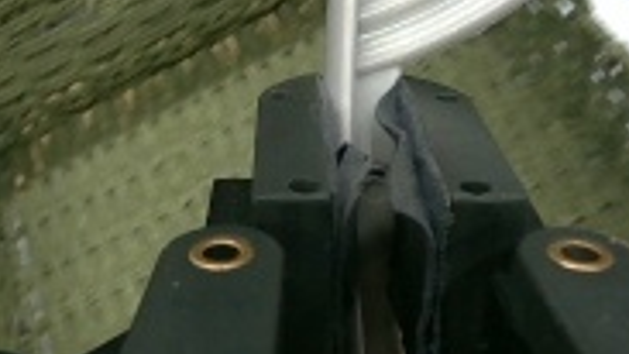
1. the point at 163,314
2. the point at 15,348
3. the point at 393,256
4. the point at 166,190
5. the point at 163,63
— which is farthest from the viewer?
the point at 163,63

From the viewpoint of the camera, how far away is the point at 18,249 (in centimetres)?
35.6

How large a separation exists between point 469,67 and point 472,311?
0.281m

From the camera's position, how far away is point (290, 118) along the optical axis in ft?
0.317

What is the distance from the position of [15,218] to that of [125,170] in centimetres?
5.9

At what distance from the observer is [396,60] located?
0.328ft

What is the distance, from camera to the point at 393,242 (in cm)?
9.5

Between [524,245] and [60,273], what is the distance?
0.303 m

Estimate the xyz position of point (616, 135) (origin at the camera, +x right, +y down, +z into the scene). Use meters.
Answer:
(0.116, -0.016, 0.286)

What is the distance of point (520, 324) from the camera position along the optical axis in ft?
0.246

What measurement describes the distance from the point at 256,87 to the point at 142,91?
6.3 centimetres

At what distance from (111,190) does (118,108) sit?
0.167 ft

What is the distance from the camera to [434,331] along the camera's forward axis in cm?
8.3

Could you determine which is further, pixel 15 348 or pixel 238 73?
pixel 238 73

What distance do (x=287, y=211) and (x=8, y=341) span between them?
0.277 meters

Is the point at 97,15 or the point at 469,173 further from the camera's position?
the point at 97,15

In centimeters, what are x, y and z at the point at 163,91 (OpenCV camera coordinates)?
(-7.9, -4.5, 38.9)

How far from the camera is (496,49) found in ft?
1.143

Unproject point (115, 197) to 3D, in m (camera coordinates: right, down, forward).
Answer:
(-0.096, 0.010, 0.359)

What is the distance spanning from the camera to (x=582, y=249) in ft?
0.252

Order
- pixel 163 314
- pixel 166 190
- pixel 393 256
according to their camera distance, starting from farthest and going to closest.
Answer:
pixel 166 190 > pixel 393 256 > pixel 163 314

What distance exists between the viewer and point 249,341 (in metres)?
0.064

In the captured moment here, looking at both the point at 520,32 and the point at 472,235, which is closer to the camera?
the point at 472,235
